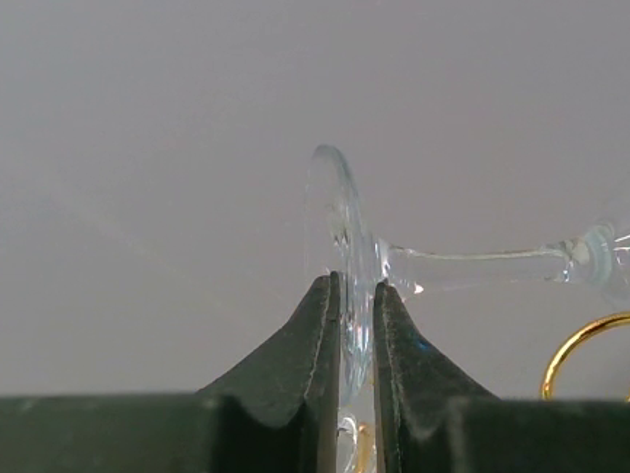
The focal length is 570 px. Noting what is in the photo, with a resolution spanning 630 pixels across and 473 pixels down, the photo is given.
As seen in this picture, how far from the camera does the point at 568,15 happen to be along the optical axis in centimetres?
32.8

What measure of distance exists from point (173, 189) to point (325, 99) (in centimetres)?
11.2

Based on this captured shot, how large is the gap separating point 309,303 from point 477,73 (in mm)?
268

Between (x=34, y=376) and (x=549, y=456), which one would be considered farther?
(x=34, y=376)

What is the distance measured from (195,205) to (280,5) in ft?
0.45

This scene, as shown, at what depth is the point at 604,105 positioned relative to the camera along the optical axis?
360mm

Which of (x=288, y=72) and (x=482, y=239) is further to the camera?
(x=482, y=239)

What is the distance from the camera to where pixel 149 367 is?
0.44 meters

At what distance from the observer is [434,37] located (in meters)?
0.33

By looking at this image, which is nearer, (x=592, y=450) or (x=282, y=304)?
(x=592, y=450)

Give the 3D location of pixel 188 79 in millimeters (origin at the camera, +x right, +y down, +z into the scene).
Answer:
(-73, -92, 339)

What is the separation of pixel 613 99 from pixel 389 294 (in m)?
0.31

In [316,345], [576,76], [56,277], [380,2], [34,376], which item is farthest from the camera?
[34,376]

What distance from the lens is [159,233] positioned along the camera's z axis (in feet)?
1.27

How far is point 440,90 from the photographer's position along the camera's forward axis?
34.8 centimetres

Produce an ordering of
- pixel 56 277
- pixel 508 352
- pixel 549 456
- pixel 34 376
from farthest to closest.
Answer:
pixel 508 352 > pixel 34 376 > pixel 56 277 > pixel 549 456

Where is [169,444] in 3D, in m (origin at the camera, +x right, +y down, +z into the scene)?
(-0.008, 0.012, 0.033)

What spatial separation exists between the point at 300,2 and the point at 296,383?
0.928ft

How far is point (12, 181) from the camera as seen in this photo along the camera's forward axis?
364 millimetres

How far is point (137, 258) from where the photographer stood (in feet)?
1.29

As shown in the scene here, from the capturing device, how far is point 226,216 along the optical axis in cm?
38.2

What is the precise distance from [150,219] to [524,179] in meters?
0.25

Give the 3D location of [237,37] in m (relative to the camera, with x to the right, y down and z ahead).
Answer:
(-0.043, -0.114, 0.328)
